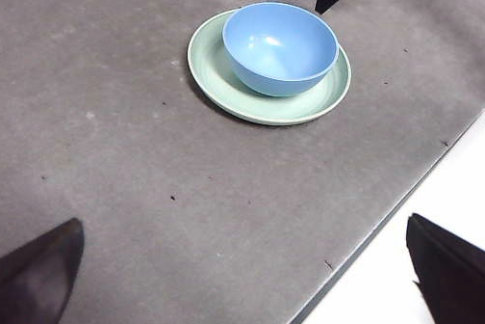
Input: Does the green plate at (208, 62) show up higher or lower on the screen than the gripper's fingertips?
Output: higher
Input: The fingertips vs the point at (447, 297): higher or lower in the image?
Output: higher
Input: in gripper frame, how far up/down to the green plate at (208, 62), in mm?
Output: down by 46
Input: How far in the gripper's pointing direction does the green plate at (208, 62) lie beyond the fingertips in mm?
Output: 419
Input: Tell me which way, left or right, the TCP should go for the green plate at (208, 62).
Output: left
